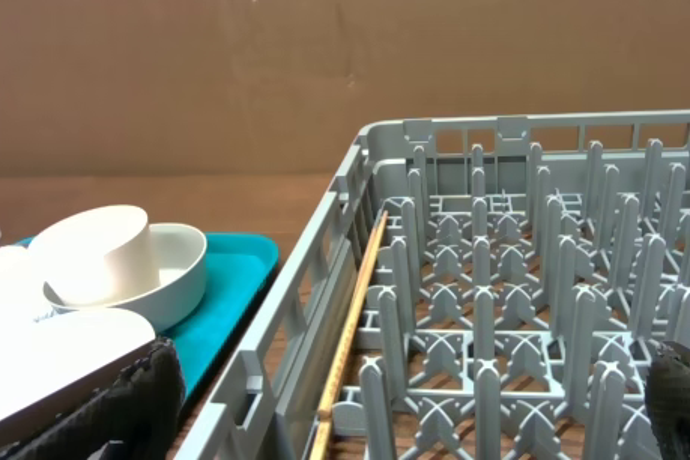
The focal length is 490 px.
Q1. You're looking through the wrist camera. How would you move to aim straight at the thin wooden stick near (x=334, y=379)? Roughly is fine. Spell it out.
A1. Left: five centimetres and down: fifteen centimetres.

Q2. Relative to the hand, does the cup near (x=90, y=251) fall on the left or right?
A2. Left.

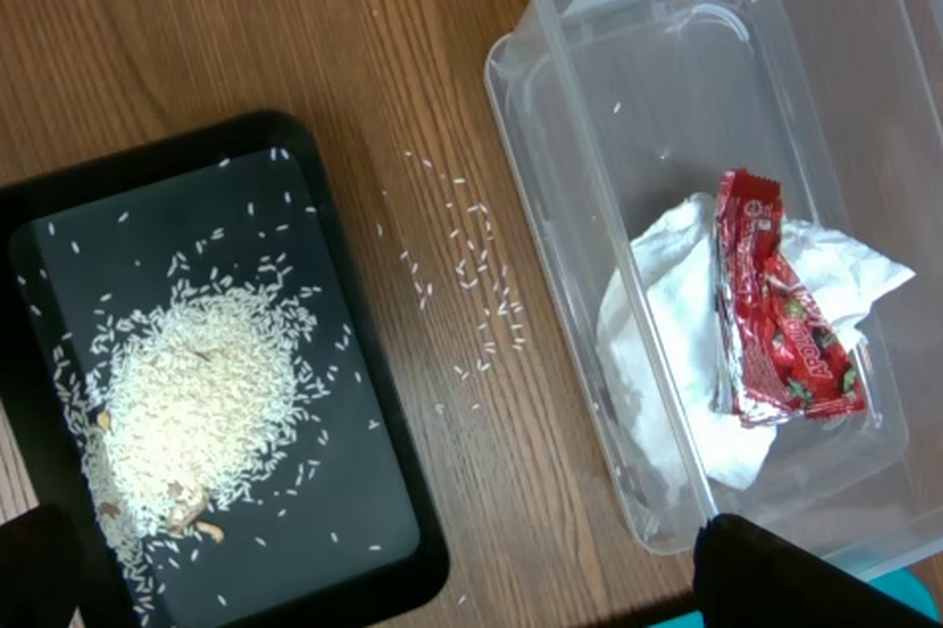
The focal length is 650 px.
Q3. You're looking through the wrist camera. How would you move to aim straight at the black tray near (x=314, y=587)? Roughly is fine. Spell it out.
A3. Left: five centimetres and down: twenty-three centimetres.

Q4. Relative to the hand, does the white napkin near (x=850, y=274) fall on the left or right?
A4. Right.

